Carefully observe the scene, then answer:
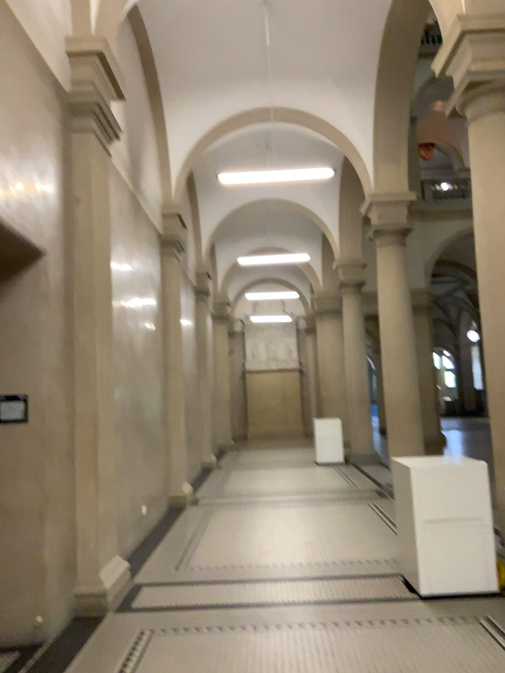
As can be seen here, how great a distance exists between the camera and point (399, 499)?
451 centimetres

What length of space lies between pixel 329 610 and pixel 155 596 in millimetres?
1347

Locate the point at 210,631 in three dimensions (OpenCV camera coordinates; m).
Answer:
(-0.29, 2.00, 3.81)

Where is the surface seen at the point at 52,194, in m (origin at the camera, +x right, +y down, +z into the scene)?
(-1.54, -1.07, 4.30)

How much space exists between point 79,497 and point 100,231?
225 centimetres

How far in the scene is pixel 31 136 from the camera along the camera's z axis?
156 inches

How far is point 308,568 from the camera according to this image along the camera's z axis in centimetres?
479

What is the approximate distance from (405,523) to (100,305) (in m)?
3.08

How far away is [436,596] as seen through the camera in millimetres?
4211

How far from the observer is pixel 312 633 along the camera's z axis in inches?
145

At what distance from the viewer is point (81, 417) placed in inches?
179

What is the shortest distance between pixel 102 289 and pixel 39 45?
190 centimetres

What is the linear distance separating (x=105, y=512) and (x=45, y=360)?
1.49m

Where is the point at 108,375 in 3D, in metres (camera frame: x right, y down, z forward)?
(-1.26, 0.36, 4.88)

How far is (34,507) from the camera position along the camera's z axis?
392 cm

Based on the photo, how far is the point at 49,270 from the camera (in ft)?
13.7

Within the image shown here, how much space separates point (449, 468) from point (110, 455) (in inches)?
111

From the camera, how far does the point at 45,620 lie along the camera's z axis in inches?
153
